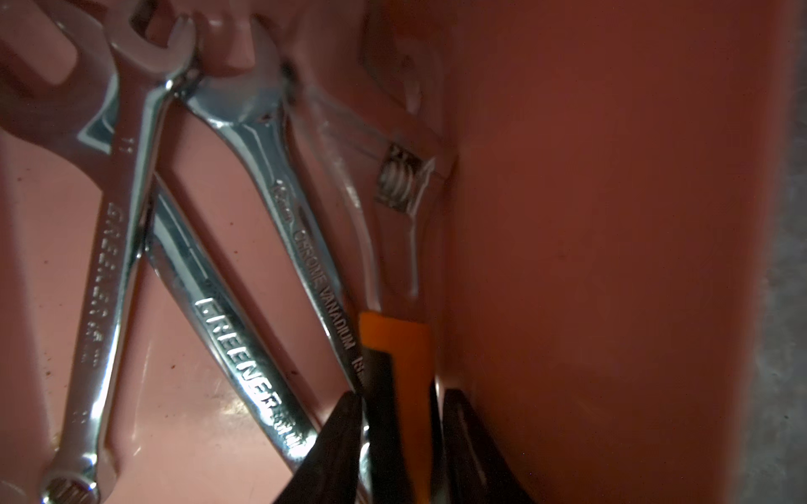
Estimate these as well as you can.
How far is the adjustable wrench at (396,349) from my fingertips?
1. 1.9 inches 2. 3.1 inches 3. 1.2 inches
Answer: 3
